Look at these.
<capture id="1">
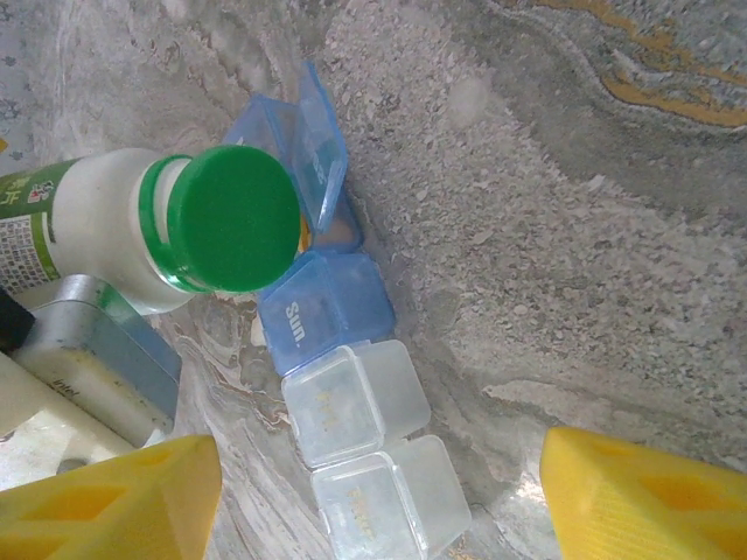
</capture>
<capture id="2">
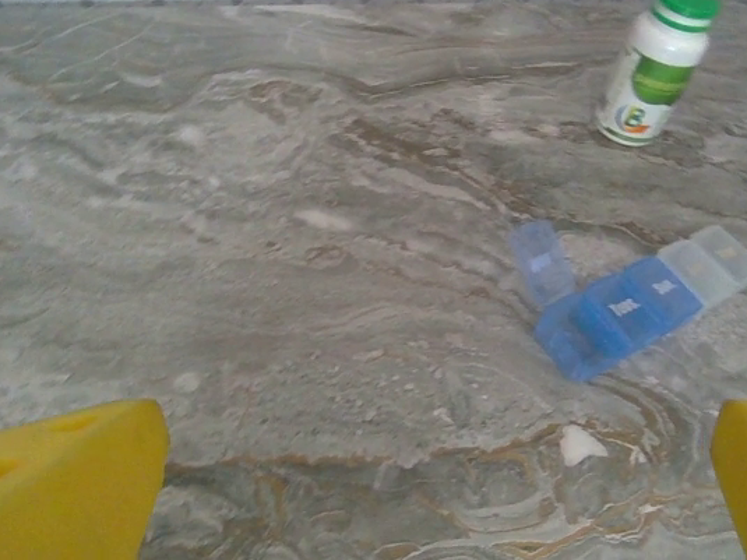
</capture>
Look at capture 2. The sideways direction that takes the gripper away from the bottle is left.
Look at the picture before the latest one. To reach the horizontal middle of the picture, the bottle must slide right.
